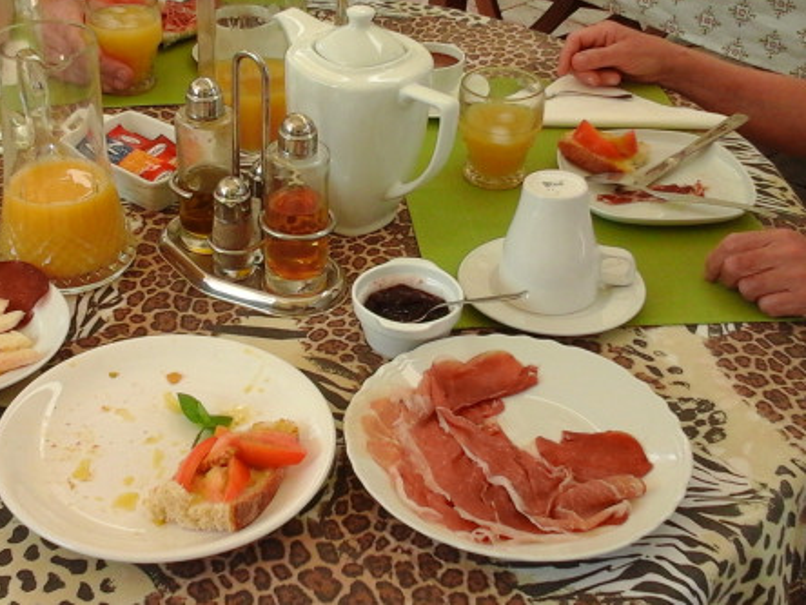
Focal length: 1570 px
> What is the distance between the camera and the glass pitcher located at 57,158, in m? Roughly is fine.
Roughly 1.3 m
> So how far away from us is the white teapot in this picture, in m? Roughly is fine.
Roughly 1.3 m
> Say the depth of the white plate located at 144,444. Give it in m. Roughly is fine.
Roughly 1.1 m
> Find out if the plate of prosciutto located at 518,447 is farther than 1.9 m from the camera
Reply YES or NO.
NO
> does the green placemat located at 650,244 sit further than 3 m away from the lens
Reply YES or NO.
NO
> Give the depth of the metal condiment caddy relative to the camera. Give it in m. Roughly is fine.
Roughly 1.2 m
> between the spot at 142,91 and the spot at 625,337 which is further from camera
The spot at 142,91
> camera to the spot at 106,386 distance pls
Give it in m. Roughly is fine.
Roughly 1.2 m
